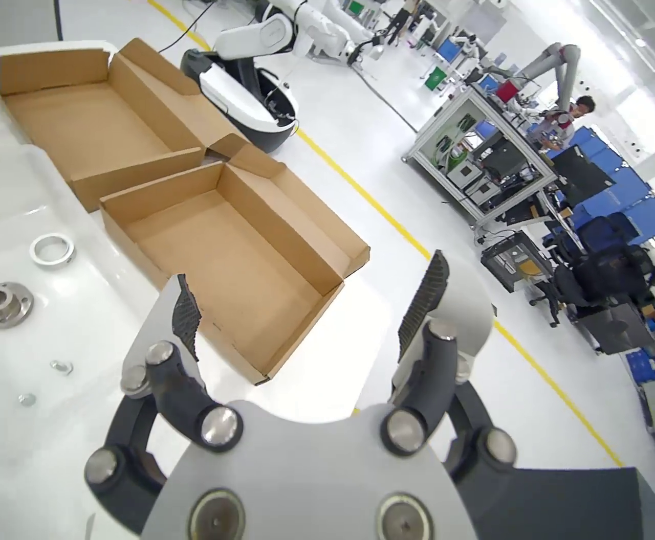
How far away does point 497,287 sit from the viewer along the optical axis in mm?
2437

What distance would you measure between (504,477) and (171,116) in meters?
0.62

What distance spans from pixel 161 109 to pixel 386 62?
5.30 meters

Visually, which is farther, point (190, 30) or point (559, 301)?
point (559, 301)

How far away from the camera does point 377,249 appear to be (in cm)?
180.2

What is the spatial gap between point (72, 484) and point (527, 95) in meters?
4.23

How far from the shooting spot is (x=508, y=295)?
8.156 feet

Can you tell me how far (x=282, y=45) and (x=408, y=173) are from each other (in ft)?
6.16

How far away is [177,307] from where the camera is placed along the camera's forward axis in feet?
0.33

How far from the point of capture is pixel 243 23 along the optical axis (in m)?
2.62

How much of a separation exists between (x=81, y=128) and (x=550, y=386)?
3.42 metres

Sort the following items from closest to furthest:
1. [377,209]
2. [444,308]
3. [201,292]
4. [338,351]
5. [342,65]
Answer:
[444,308] → [201,292] → [338,351] → [377,209] → [342,65]

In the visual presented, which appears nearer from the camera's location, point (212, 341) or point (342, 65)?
point (212, 341)

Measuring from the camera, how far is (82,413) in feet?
0.84

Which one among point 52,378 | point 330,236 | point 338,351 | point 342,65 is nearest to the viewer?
point 52,378

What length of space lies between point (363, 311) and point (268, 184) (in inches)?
14.27

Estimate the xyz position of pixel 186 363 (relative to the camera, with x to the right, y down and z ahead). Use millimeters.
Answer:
(-42, 33, 79)

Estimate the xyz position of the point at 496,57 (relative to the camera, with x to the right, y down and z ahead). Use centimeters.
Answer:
(306.3, -345.2, 371.0)

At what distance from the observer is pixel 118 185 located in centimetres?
36.6

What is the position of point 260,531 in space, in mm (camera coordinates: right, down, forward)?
(-10, 50, 42)

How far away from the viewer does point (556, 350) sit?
2451mm

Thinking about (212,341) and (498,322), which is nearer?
(212,341)

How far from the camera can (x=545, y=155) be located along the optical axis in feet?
7.80
